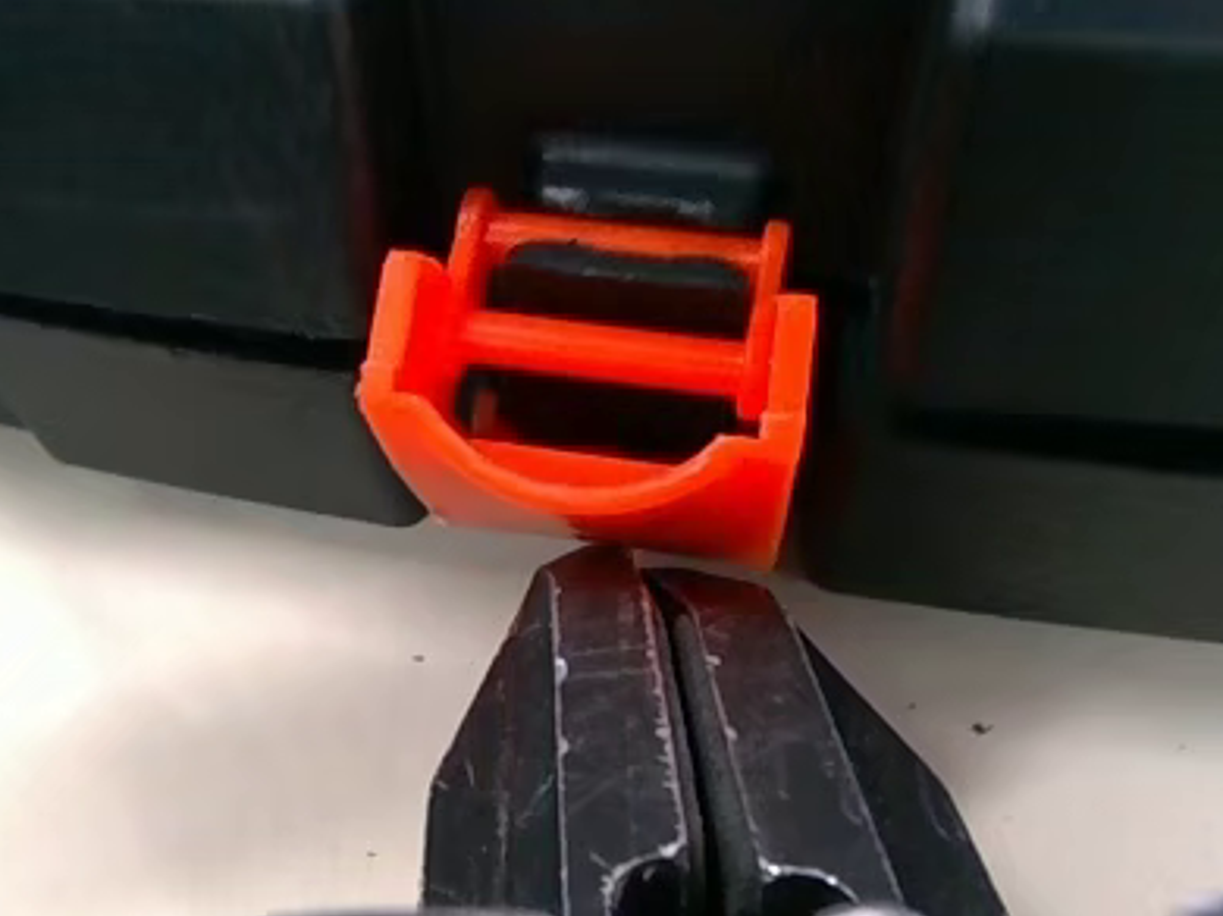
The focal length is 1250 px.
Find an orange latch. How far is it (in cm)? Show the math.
Position in the image: (481, 472)
Endpoints: (372, 337), (807, 399)
Apparent span = √((807 - 372)² + (399 - 337)²) = 439 px
Physical span ≈ 2.7 cm
Depth = focal length · physical span / apparent span = 1250 · 2.7 / 439 = 7.7 cm
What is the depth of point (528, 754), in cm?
6.8
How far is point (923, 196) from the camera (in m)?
0.067
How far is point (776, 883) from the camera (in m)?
0.062
